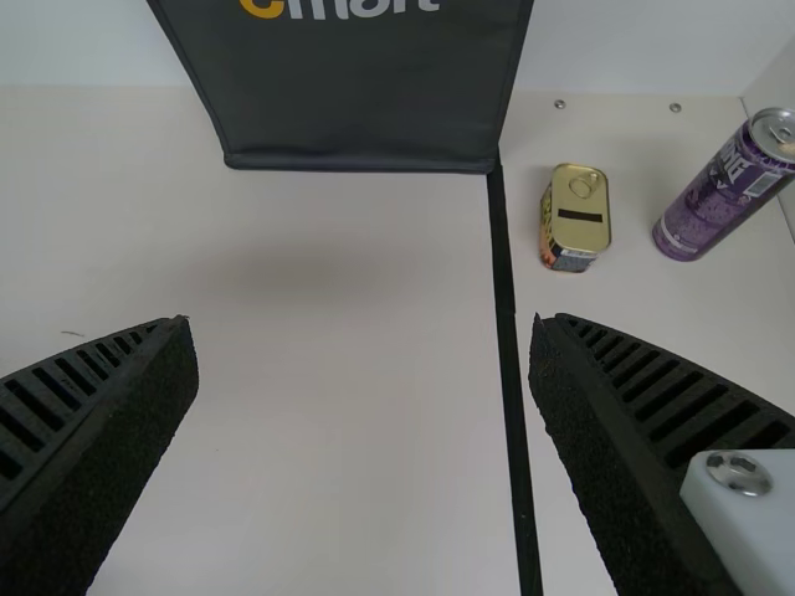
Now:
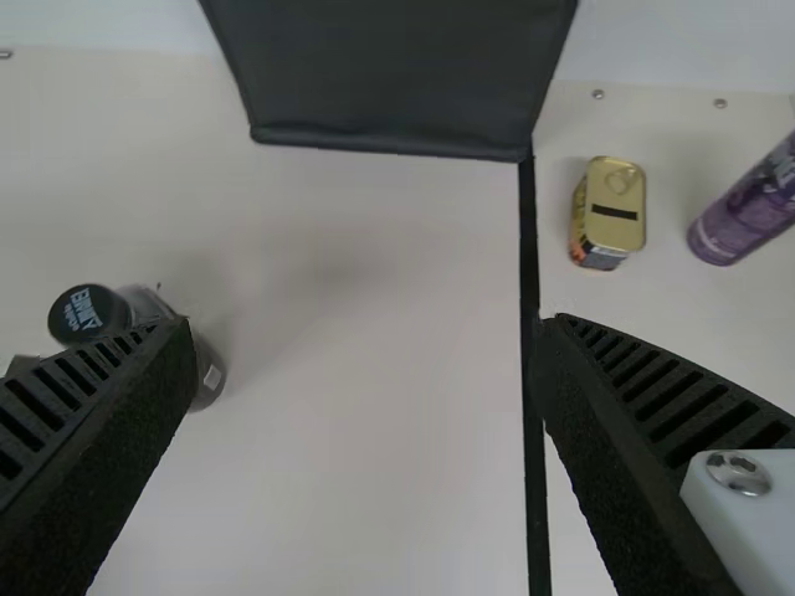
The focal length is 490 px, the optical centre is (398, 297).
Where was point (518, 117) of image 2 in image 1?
[482, 130]
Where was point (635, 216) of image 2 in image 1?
[600, 218]
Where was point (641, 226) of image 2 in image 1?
[606, 227]
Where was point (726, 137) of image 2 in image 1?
[682, 139]
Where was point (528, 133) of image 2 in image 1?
[494, 144]
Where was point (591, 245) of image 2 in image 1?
[560, 248]
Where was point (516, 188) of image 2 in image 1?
[485, 198]
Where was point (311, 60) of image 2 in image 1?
[278, 86]
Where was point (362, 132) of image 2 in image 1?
[333, 152]
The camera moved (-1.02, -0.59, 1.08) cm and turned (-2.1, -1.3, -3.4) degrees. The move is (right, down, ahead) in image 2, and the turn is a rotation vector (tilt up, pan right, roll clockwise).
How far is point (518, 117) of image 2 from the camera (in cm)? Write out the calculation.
In image 1: (482, 130)
Lens distortion: small
With the camera's turn undone = (482, 130) rotated by (2.1, 1.3, 3.4) degrees = (505, 115)
Parallax in x = 505 − 518 = -13 px
Pixels from centre = 505 − 398 = 107 px
Depth = (focal length × move right − pixels from centre × move ahead) / parallax = (490 × (-1.02) − 107 × 1.08) / (-13) = (-499.8 − 115.56) / (-13) = -615.36 / (-13) = 47.3 cm
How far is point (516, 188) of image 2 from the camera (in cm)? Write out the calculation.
In image 1: (485, 198)
Lens distortion: small
With the camera's turn undone = (485, 198) rotated by (2.1, 1.3, 3.4) degrees = (504, 184)
Parallax in x = 504 − 516 = -12 px
Pixels from centre = 504 − 398 = 106 px
Depth = (focal length × move right − pixels from centre × move ahead) / parallax = (490 × (-1.02) − 106 × 1.08) / (-12) = (-499.8 − 114.48) / (-12) = -614.28 / (-12) = 51.2 cm
